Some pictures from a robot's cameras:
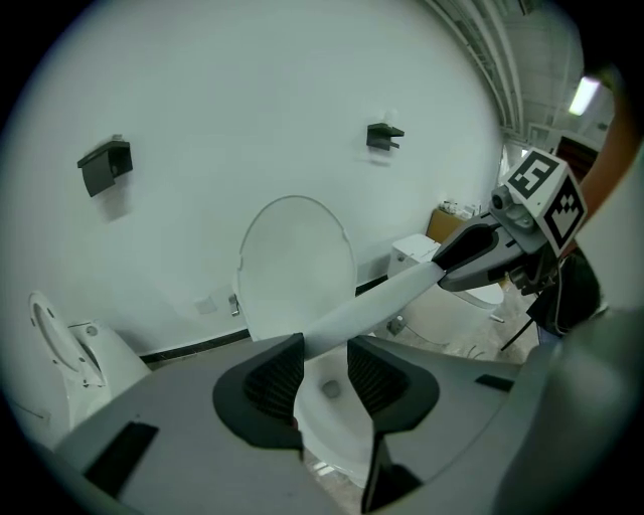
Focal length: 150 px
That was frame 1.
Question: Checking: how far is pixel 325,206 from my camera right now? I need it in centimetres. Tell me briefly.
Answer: It's about 38.2 centimeters away.

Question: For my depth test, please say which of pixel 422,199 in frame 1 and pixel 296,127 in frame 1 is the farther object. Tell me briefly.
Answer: Farther: pixel 422,199 in frame 1

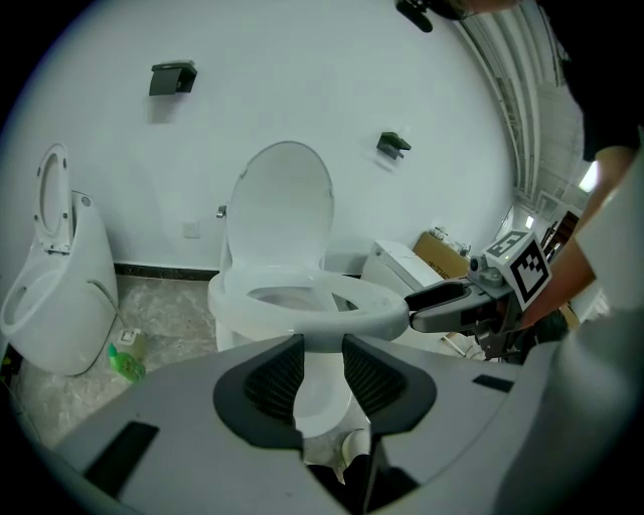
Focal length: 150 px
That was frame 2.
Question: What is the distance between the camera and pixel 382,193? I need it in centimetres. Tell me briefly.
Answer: I'd say 93.0 centimeters.

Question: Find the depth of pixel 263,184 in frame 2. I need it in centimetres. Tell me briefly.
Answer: Its depth is about 40.9 centimeters.

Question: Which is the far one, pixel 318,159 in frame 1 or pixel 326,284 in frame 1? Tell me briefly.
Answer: Looks like pixel 318,159 in frame 1.

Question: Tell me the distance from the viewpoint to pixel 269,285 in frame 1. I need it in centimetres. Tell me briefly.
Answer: 37.1 centimeters or so.

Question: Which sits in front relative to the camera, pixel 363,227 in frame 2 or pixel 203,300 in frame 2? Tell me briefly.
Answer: Pixel 203,300 in frame 2 is the nearer one.

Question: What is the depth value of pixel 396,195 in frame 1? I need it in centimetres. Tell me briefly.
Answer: Pixel 396,195 in frame 1 sits about 87.5 centimeters away.

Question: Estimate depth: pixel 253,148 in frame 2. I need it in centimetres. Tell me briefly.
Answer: 55.5 centimeters, roughly.

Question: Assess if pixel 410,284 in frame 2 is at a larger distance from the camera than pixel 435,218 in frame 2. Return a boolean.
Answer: false

